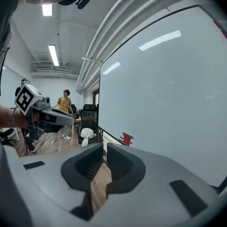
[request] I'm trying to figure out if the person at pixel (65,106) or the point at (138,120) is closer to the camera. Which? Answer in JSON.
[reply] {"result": "point at (138,120)"}
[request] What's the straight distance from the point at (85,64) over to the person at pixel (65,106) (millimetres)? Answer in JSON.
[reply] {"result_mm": 1446}
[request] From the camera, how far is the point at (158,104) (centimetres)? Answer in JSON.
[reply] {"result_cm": 31.7}
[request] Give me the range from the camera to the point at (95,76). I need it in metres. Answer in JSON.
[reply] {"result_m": 1.766}
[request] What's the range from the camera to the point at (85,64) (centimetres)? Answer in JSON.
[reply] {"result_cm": 113.8}
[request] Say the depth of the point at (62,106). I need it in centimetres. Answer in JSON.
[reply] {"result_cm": 175.3}
